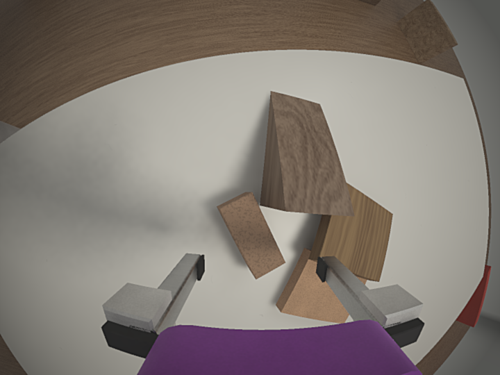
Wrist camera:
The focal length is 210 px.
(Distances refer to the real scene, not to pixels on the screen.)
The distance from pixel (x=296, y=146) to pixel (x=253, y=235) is 83 millimeters.
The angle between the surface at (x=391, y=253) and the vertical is 90°.
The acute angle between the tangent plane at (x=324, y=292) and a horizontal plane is 0°.
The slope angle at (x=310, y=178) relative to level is 29°.
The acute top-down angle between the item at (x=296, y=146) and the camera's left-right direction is 84°.
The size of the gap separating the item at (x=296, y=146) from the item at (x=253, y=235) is 7 millimeters.
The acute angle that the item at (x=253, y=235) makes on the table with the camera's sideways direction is 64°.
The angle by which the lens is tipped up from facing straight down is 13°.
